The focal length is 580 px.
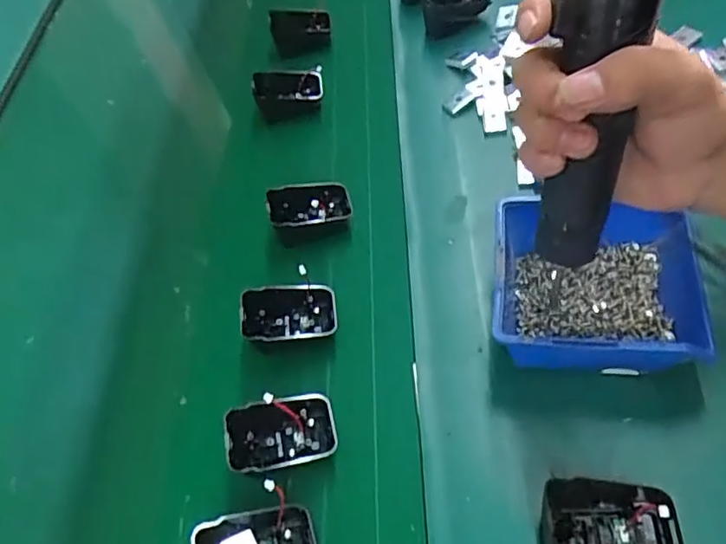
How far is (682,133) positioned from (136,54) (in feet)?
4.543

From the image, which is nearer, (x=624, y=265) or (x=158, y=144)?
(x=624, y=265)

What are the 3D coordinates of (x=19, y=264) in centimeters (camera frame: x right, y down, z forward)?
(-95.3, -2.0, 160.1)

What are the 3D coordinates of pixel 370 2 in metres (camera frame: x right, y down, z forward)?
(0.011, -0.393, 0.840)

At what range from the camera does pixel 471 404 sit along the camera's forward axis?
0.384 metres

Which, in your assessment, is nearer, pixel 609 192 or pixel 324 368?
pixel 609 192

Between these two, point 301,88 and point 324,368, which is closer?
point 324,368

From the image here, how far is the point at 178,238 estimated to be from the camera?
1.714 metres

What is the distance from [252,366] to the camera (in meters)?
0.441

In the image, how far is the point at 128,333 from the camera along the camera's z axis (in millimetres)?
1571

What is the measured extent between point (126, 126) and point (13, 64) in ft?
1.168

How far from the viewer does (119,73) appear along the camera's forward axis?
1412 millimetres

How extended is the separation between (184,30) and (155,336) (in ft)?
2.697

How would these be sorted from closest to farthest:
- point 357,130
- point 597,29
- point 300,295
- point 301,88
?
point 597,29, point 300,295, point 301,88, point 357,130

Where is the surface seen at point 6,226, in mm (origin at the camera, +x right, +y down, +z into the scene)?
(-916, -117, 1483)

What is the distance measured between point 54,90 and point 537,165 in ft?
4.635

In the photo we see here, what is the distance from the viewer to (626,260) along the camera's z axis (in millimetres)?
390

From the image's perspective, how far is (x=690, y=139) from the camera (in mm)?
253

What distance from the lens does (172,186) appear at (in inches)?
64.92

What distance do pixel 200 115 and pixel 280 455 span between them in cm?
128.9

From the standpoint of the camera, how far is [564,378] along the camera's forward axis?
374 millimetres

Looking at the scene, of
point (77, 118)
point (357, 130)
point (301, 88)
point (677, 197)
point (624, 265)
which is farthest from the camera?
point (77, 118)

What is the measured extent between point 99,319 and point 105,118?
529 mm
